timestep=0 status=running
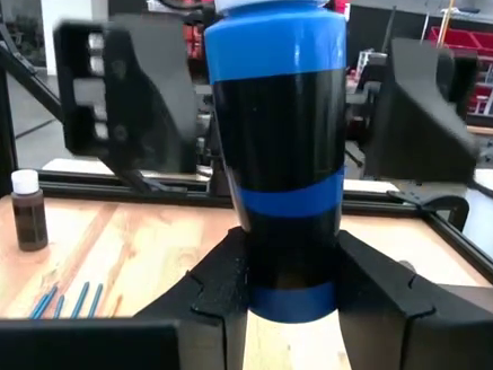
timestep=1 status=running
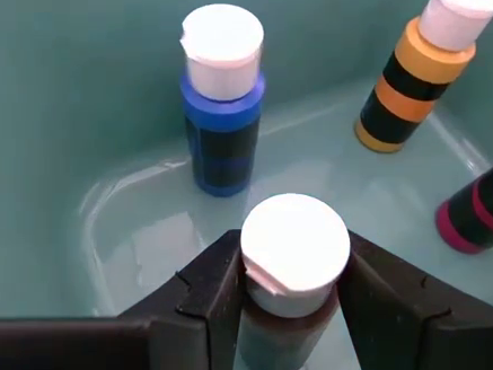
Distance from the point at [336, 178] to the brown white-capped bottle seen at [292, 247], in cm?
13.5 cm
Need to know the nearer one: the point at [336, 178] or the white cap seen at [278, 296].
the white cap seen at [278, 296]
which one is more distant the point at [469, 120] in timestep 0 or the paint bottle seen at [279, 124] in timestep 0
the point at [469, 120] in timestep 0
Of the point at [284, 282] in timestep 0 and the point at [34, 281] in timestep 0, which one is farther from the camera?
the point at [34, 281] in timestep 0
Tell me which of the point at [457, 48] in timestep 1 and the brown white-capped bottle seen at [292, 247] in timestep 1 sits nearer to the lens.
the brown white-capped bottle seen at [292, 247] in timestep 1
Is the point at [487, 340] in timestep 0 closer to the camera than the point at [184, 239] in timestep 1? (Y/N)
Y
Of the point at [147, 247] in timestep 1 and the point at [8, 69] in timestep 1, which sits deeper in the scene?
the point at [147, 247] in timestep 1
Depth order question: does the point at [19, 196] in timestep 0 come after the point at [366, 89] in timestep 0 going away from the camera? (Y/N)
Y
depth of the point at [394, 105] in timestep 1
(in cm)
19.1 cm
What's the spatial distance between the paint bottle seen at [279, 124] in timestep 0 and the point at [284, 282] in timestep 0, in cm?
4.1 cm
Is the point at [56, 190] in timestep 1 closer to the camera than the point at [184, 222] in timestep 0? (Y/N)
Y
